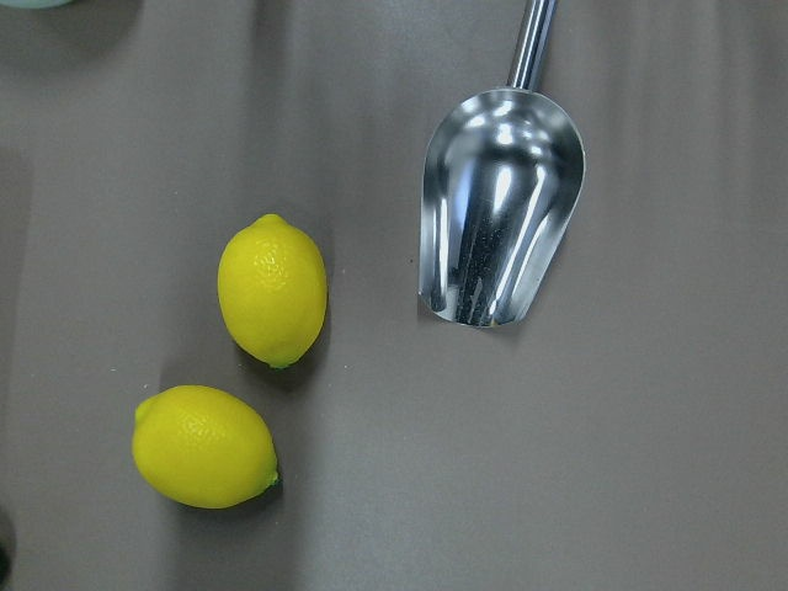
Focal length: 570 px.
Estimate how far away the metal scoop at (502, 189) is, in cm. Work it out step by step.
Real span ≈ 16.5 cm
Edges: (491, 325), (513, 59)
Span in pixels = √((513 - 491)² + (325 - 59)²) = 267 px
Depth = focal length · real span / span in pixels = 570 · 16.5 / 267 = 35.2 cm
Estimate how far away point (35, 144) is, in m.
0.39
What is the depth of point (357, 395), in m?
0.38
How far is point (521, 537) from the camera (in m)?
0.38
